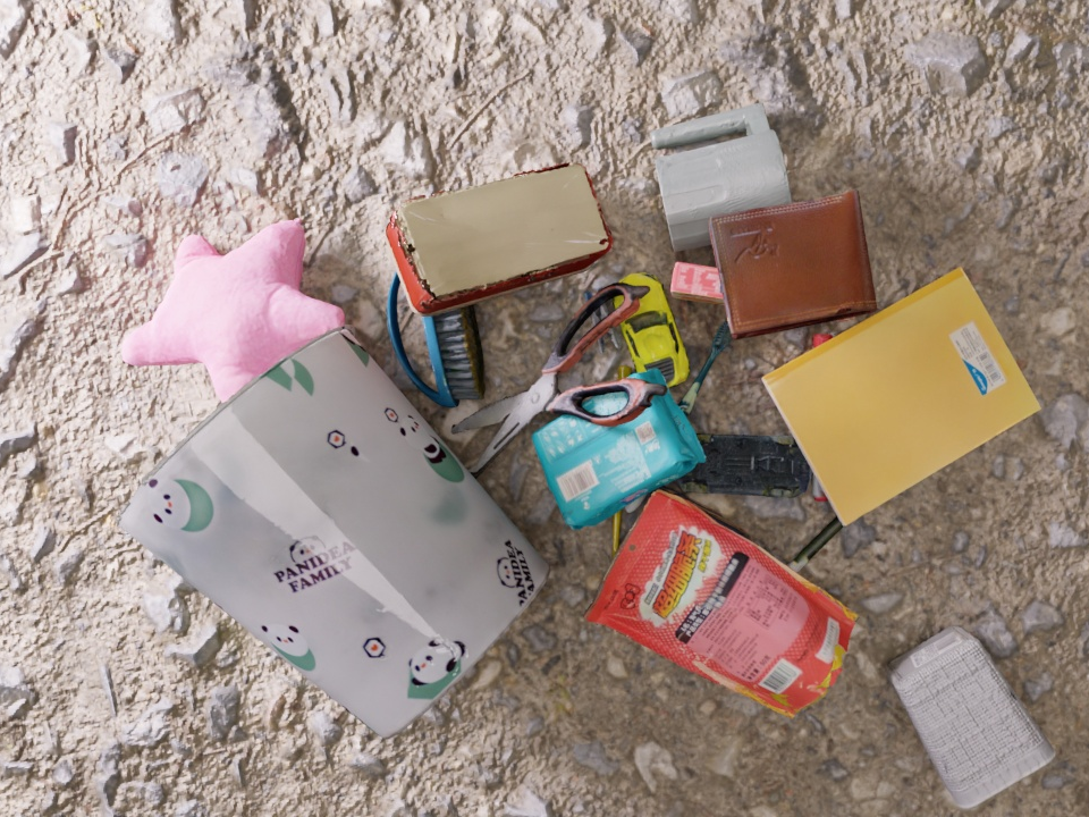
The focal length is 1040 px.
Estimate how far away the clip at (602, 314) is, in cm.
90.2
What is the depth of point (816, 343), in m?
0.898
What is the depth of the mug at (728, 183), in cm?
88.0
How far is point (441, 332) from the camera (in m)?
0.859
